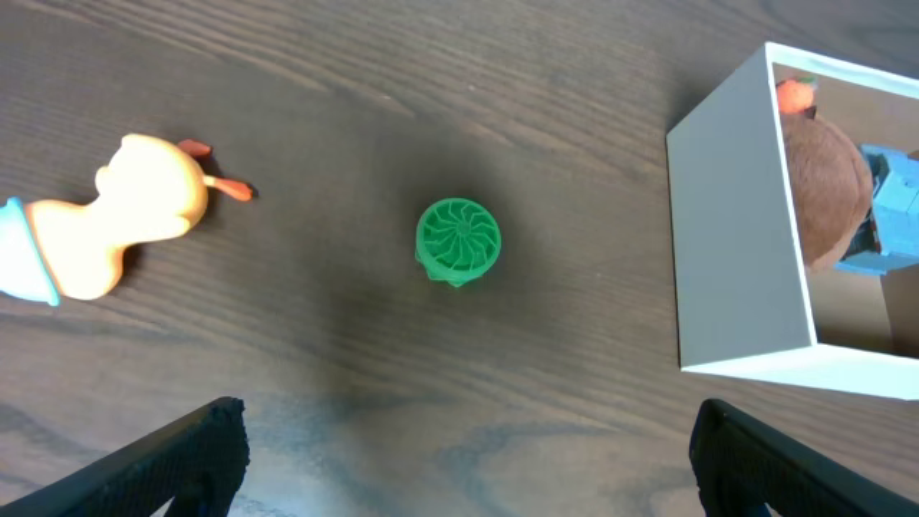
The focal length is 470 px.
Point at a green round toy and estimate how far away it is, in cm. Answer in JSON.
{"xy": [458, 240], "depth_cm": 27.8}
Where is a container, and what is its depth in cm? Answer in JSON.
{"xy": [740, 246], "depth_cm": 27.0}
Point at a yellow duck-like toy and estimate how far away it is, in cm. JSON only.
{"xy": [137, 208], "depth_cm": 23.6}
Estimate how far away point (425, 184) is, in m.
0.315
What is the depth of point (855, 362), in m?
0.234
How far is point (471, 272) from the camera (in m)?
0.276
